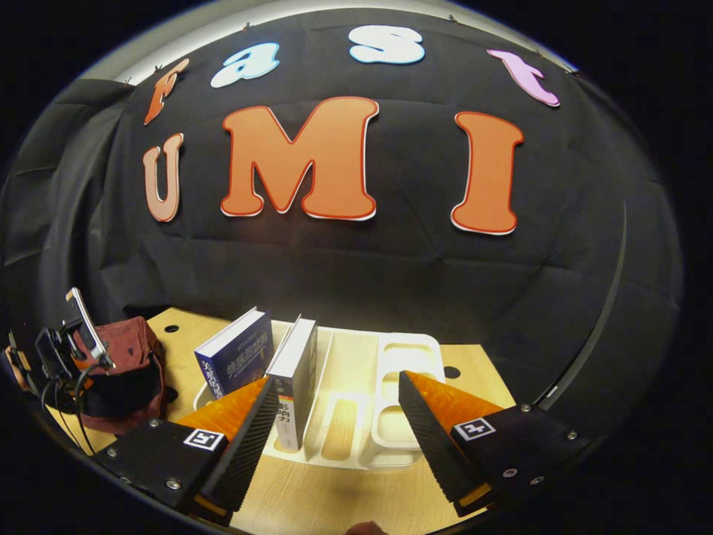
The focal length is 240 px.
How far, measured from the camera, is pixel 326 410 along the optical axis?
379mm

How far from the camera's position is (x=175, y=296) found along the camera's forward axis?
0.657 m

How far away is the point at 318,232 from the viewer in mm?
488

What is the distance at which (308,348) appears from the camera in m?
0.296

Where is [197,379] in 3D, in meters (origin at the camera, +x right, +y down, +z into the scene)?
(-0.361, 0.297, 0.408)

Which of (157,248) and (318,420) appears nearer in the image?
(318,420)

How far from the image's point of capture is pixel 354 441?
31.2 centimetres

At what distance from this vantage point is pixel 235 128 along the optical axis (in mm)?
410

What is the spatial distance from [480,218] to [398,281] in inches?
9.34

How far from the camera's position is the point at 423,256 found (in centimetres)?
49.1

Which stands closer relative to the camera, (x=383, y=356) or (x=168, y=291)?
(x=383, y=356)

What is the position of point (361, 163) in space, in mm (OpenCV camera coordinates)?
(14, -225, 419)

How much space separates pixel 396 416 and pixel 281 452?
210 mm

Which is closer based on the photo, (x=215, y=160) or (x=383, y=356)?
(x=383, y=356)

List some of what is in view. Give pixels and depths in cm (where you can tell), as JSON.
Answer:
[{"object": "blue book", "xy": [238, 361], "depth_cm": 27.4}, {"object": "white-covered book", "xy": [295, 382], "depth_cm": 23.1}, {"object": "rack", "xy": [370, 401]}]

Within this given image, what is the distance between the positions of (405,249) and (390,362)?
0.258 m

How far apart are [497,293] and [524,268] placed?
0.099 meters

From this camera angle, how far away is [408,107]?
375mm
